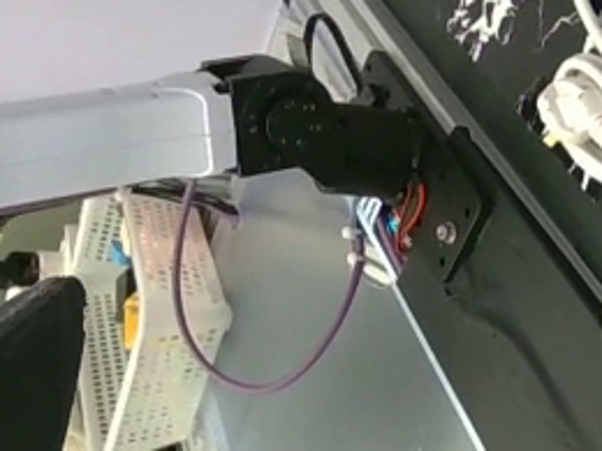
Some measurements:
What's the z-distance of the spot at (1, 239) from the camera? Answer in m. Just the number. 1.566
i need the depth for the spot at (492, 445)
Answer in m. Just the number. 0.533
Between the spot at (492, 445) and the spot at (549, 401), what's the distance? Answer in m. Just the number. 0.061
